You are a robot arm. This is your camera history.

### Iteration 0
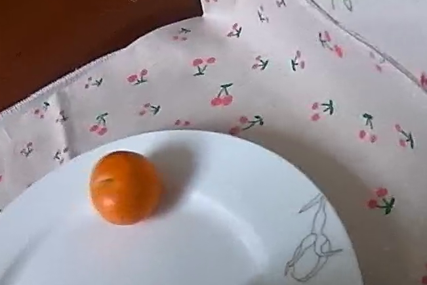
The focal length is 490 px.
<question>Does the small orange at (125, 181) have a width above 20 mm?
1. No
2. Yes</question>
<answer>2</answer>
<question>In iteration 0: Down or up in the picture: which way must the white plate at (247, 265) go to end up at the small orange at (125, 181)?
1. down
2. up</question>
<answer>2</answer>

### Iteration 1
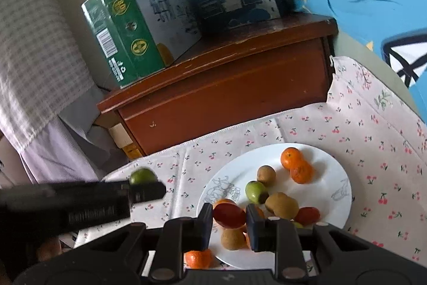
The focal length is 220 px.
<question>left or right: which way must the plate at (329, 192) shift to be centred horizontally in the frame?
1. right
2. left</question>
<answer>2</answer>
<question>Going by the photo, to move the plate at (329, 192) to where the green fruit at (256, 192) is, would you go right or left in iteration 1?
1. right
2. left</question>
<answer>2</answer>
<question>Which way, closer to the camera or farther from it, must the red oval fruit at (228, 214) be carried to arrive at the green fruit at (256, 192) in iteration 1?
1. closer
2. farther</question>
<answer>2</answer>
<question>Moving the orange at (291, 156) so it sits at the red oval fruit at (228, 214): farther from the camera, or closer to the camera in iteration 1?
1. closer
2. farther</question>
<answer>1</answer>
